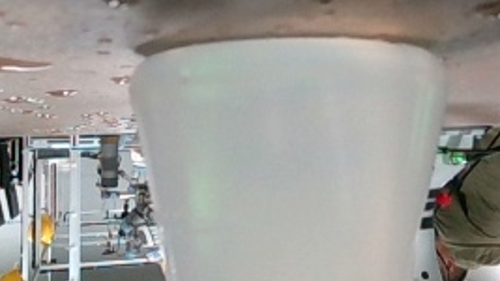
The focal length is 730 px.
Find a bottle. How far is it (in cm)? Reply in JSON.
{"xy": [289, 261], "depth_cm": 13.3}
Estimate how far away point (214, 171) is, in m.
0.134
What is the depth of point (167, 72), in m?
0.137
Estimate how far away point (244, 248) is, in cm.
13.4
